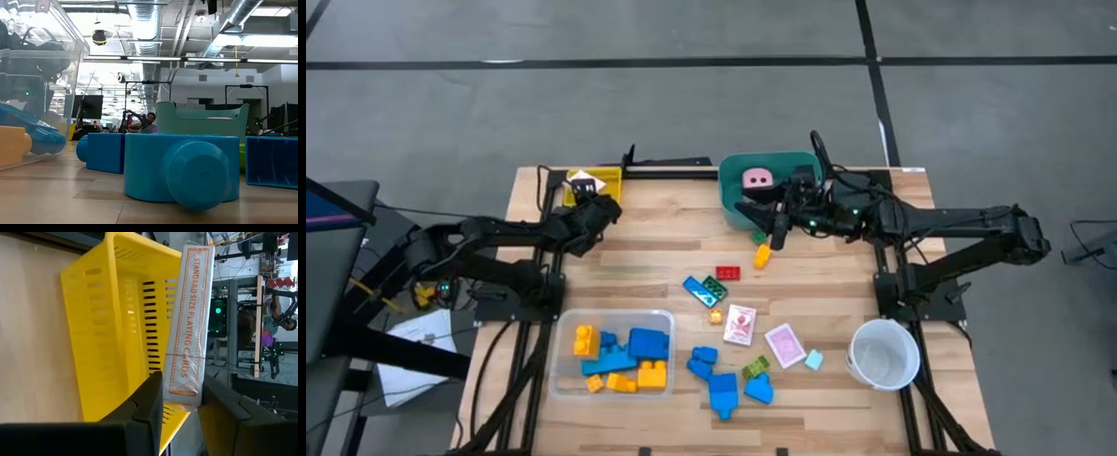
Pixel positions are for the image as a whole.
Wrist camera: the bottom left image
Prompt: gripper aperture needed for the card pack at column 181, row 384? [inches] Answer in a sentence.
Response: The card pack at column 181, row 384 is approximately 0.7 in in width.

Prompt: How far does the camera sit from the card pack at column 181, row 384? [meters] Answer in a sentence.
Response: The camera is separated from the card pack at column 181, row 384 by 0.091 m.

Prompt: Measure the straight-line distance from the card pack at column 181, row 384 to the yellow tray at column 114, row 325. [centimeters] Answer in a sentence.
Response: In the real scene, the card pack at column 181, row 384 and the yellow tray at column 114, row 325 are separated by 4.6 cm, point to point.

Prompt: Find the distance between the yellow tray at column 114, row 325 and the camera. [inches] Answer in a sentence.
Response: The yellow tray at column 114, row 325 lies at roughly 4.1 in from the camera.

